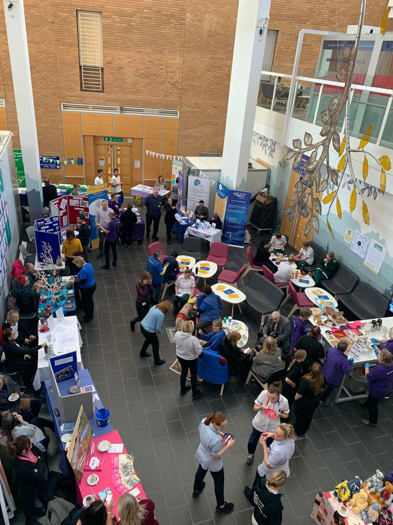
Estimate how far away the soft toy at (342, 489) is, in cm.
441.8
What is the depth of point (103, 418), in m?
4.707
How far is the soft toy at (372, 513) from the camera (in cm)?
420.7
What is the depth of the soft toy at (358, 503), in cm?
430.1
